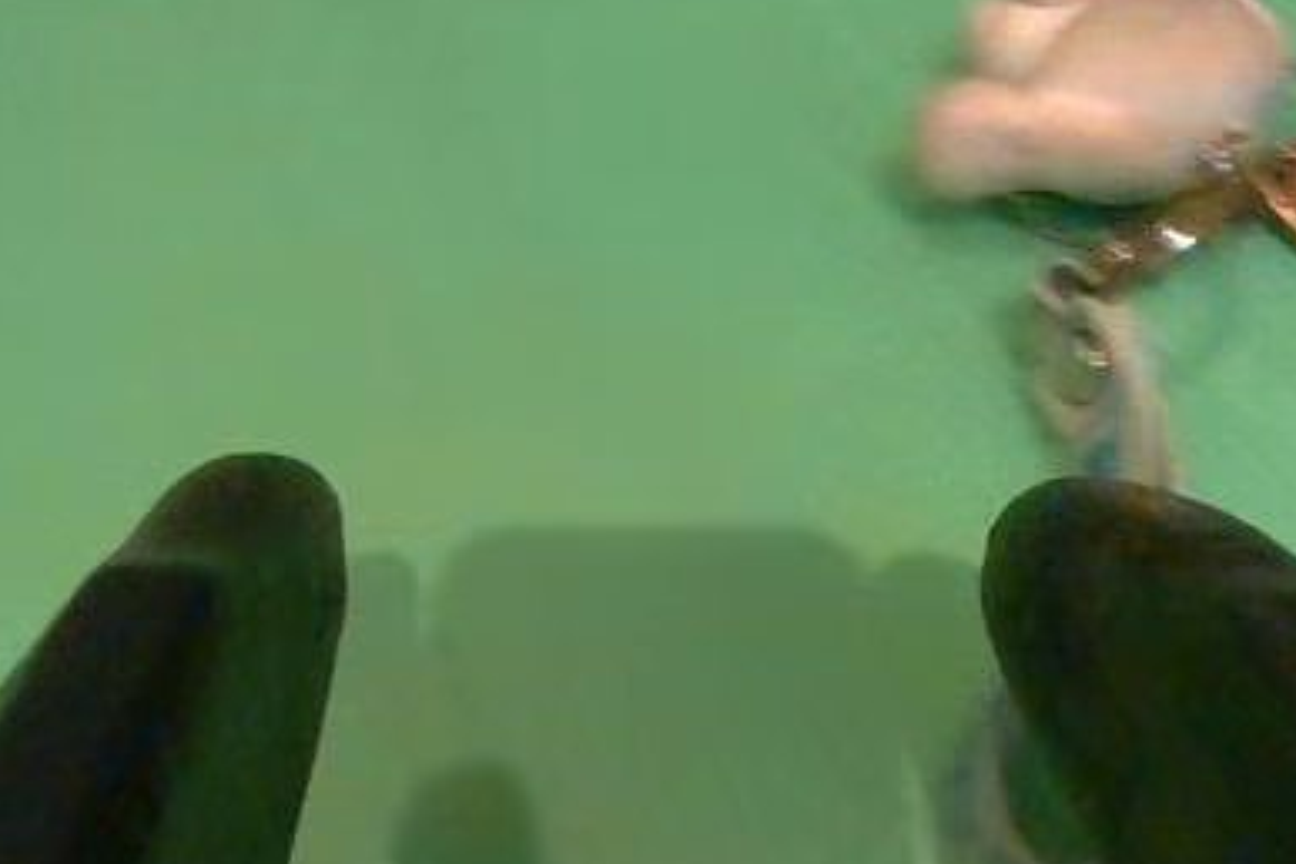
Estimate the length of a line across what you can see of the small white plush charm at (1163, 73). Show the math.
Physical size ≈ 3.5 cm
Edge pixels: (972, 73), (1287, 73)
Apparent size = 1287 − 972 = 315 px
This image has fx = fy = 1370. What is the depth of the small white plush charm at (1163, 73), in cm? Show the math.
Distance from the camera = focal length × physical size ÷ apparent size = 1370 × 3.5 ÷ 315 = 15.2 cm
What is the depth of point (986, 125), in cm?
14.9
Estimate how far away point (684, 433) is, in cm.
15.3
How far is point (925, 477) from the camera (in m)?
0.15
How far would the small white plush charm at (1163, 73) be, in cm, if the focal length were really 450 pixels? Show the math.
Distance from the camera = focal length × physical size ÷ apparent size = 450 × 3.5 ÷ 315 = 5.0 cm
